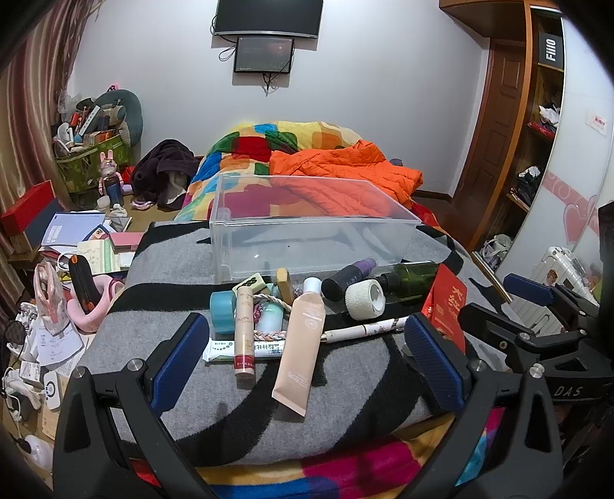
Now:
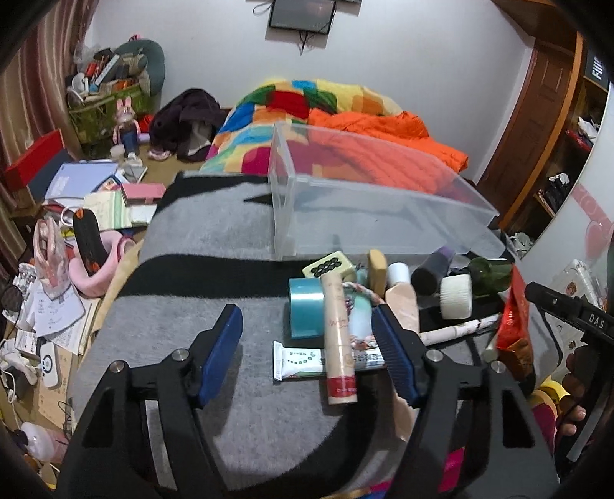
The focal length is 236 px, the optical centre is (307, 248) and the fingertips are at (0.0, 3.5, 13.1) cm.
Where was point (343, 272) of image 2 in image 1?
[256, 287]
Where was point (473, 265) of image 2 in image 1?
[394, 271]
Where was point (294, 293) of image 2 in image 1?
[213, 302]
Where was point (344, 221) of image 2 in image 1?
[275, 250]
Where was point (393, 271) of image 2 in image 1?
[306, 284]
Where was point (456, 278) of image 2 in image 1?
[359, 284]
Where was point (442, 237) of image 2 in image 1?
[374, 251]
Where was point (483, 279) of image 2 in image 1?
[404, 282]
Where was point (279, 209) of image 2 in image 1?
[216, 246]
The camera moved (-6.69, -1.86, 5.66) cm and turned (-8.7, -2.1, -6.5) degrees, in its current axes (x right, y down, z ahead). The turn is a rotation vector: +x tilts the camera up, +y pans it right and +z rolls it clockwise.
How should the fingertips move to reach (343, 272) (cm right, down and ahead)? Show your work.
In image 1: (256, 287)
Lens distortion: small
With the camera's turn undone = (256, 287) rotated by (8.7, 2.1, 6.5) degrees = (264, 245)
Disparity in x = 264 - 343 = -79 px
Pixels from centre = 264 - 307 = -43 px
Depth = (focal length * move right - pixels from centre * move ahead) / disparity = (236 * (-6.69) - (-43) * 5.66) / (-79) = (-1578.84 - (-243.38)) / (-79) = -1335.46 / (-79) = 16.9 cm
Right of the camera = (x - centre x) * depth / focal length = (343 - 307) * 16.9 / 236 = 2.6 cm
Down from the camera = (y - centre y) * depth / focal length = (272 - 248) * 16.9 / 236 = 1.7 cm
Offset = (right, down, depth) - fingertips = (2.6, 1.7, 16.9) - (0.0, 3.5, 13.1) = (2.6, -1.8, 3.8) cm
Between the fingers? no
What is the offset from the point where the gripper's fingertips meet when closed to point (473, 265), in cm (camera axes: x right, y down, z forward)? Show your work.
In image 1: (394, 271)
Lens distortion: too large to triangulate
Depth ≈ 20.0 cm
Right of the camera ≈ 17.2 cm
Down from the camera ≈ 1.8 cm
Offset = (right, down, depth) - fingertips = (17.2, 1.8, 20.0) - (0.0, 3.5, 13.1) = (17.2, -1.7, 6.9) cm
Between the fingers? no
